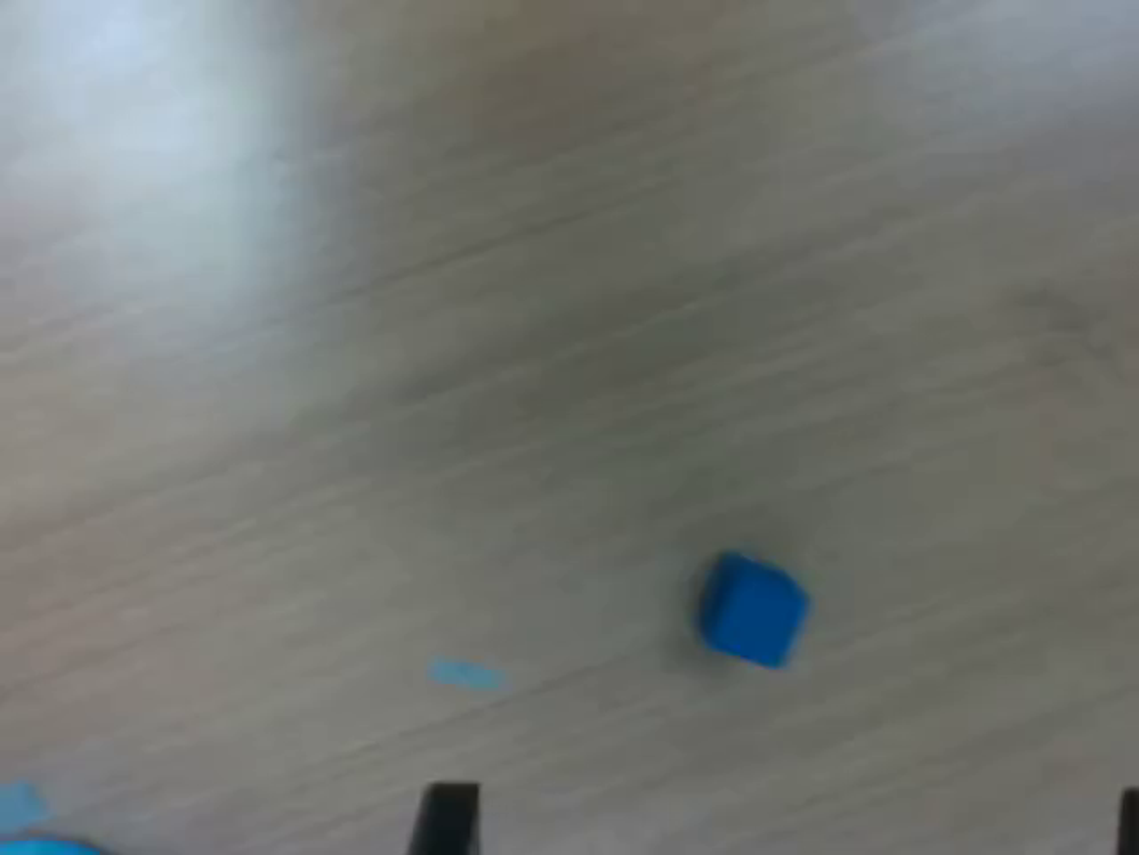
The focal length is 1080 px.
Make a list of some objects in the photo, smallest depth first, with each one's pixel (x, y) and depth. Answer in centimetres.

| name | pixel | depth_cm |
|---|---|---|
| blue cube | [750, 608] | 33.6 |
| blue tape piece | [463, 674] | 36.2 |

